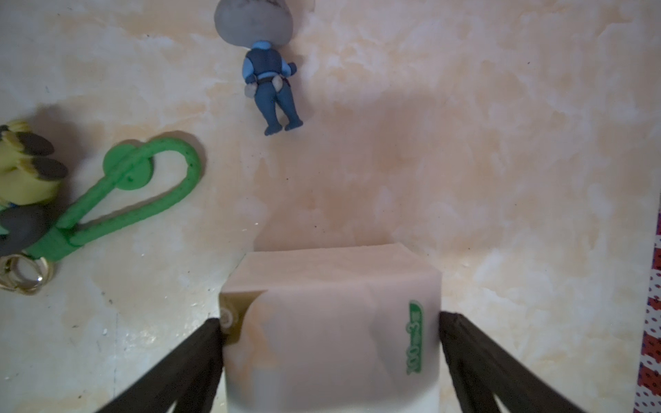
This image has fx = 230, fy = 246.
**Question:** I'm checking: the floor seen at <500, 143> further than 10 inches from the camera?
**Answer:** No

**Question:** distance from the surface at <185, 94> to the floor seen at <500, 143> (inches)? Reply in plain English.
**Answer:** Going straight from the surface at <185, 94> to the floor seen at <500, 143> covers 7.3 inches.

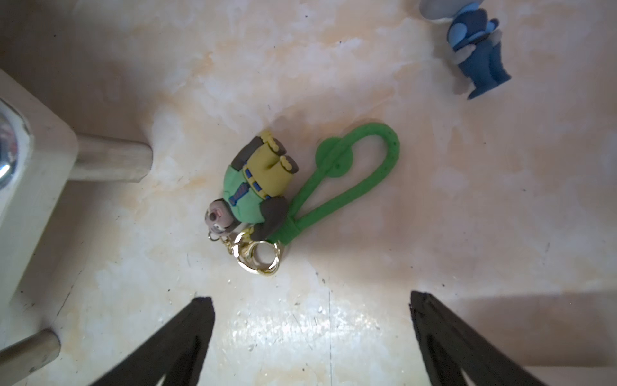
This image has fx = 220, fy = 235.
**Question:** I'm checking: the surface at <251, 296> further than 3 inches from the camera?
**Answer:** Yes

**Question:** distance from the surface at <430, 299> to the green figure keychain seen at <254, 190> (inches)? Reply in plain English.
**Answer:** Going straight from the surface at <430, 299> to the green figure keychain seen at <254, 190> covers 3.7 inches.

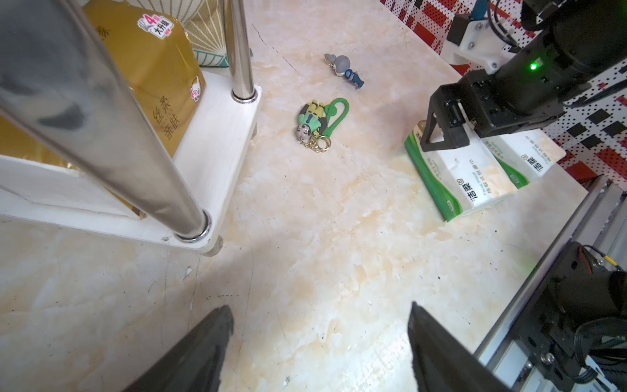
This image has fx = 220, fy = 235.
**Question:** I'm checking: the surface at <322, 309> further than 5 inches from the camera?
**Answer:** Yes

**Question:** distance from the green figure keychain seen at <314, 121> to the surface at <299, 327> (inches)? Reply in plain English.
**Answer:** Going straight from the green figure keychain seen at <314, 121> to the surface at <299, 327> covers 9.9 inches.

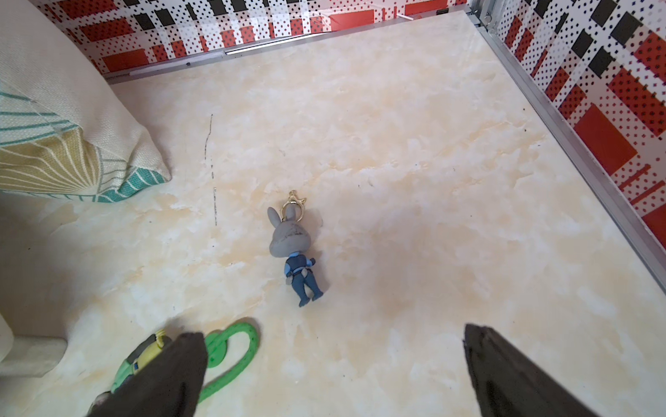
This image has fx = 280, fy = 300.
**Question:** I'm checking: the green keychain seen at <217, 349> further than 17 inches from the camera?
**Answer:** No

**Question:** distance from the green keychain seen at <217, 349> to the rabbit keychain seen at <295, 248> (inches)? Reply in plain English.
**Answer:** Going straight from the green keychain seen at <217, 349> to the rabbit keychain seen at <295, 248> covers 3.7 inches.

